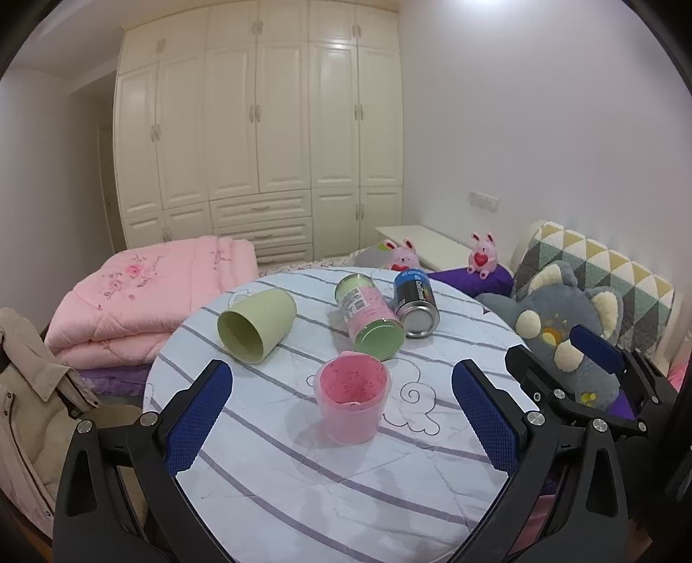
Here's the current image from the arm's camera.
required jaw opening for the pale green cup at (x=258, y=326): 2.9 inches
range the pink cup at (x=352, y=396) to the pale green cup at (x=258, y=326): 5.2 inches
nearer to lens (the pale green cup at (x=258, y=326) / the round table at (x=303, y=477)): the round table
the pink cup at (x=352, y=396) z-depth: 10.3 inches
the folded pink quilt at (x=142, y=295)/the grey plush toy at (x=566, y=334) farther from lens: the folded pink quilt
